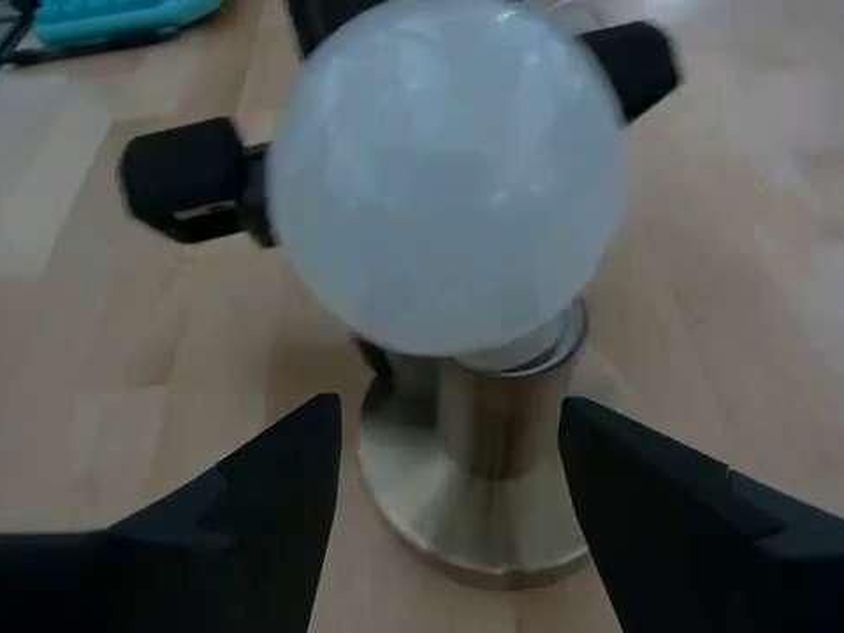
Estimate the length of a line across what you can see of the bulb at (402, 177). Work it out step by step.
Physical span ≈ 6.0 cm
Opposite edges: (268, 177), (623, 177)
Span in the image = 623 − 268 = 355 px
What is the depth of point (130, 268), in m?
0.289
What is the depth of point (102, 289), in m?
0.281
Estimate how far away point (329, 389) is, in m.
0.231
